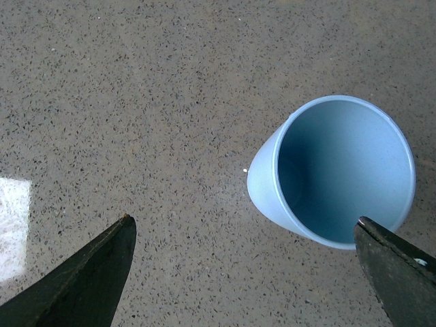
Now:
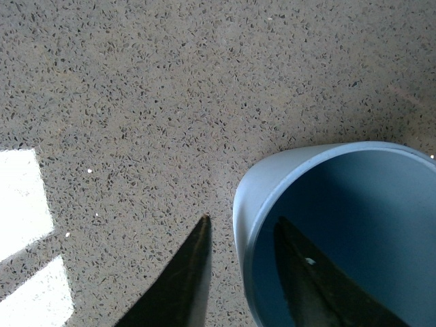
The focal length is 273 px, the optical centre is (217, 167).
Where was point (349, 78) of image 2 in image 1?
out of view
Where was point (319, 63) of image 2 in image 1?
[418, 119]
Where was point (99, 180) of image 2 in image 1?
hidden
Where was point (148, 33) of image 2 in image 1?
[312, 82]
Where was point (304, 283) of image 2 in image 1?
on the gripper
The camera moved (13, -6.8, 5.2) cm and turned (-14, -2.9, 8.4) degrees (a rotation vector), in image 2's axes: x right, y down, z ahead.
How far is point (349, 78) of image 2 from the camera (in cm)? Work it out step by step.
Match in image 1: out of view, so can't triangulate
Estimated depth ≈ 18.5 cm
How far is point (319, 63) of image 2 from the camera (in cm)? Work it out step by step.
Match in image 1: (418, 119)
Lens distortion: small
Without the rotation = (418, 119) rotated by (14, 2.9, -8.4) degrees = (445, 7)
Disparity in x = 445 - 319 = 126 px
Pixels from centre = 445 - 217 = 228 px
Depth = (focal length · move right - pixels from centre · move ahead) / disparity = (273 · 13 - 228 · 5.2) / 126 = (3549 - 1185.6) / 126 = 2363.4 / 126 = 18.8 cm
